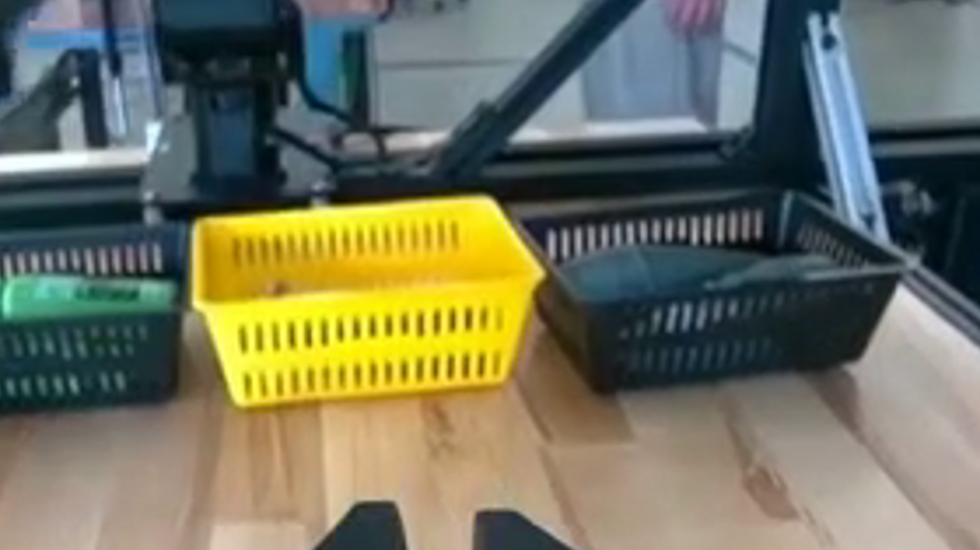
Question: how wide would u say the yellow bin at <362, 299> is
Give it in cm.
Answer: Best guess: 14.4 centimetres.

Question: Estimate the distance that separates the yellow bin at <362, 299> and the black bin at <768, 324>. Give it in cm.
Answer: Just about 18.2 centimetres.

